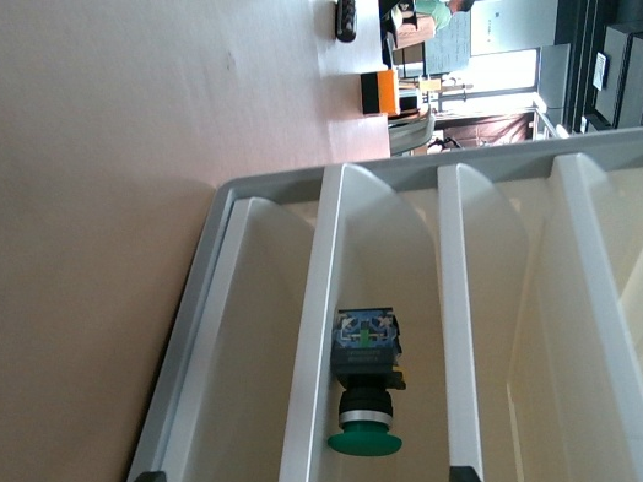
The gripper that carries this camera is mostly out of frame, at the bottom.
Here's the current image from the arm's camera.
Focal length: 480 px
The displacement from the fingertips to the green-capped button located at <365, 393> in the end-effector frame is 22 mm to the right, 7 mm up and 82 mm forward.
